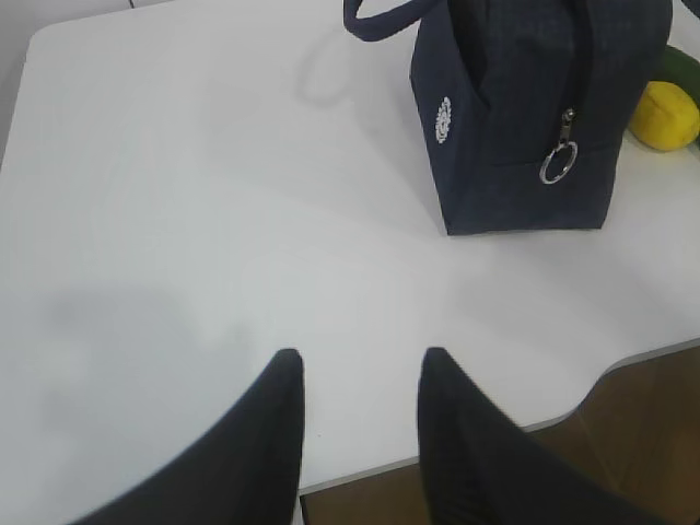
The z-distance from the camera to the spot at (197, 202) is 46.1 cm.
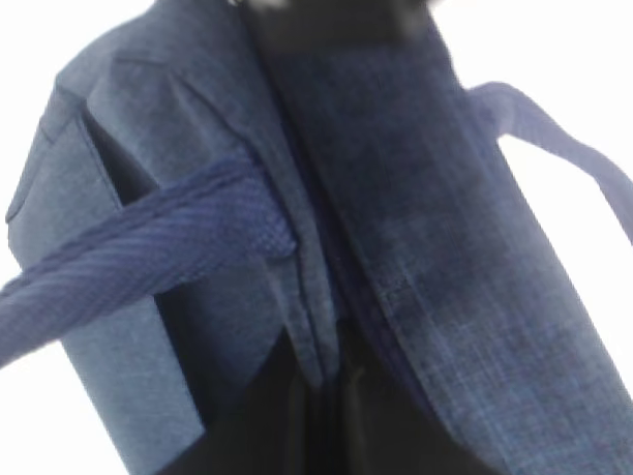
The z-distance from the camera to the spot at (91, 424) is 28.6 cm.
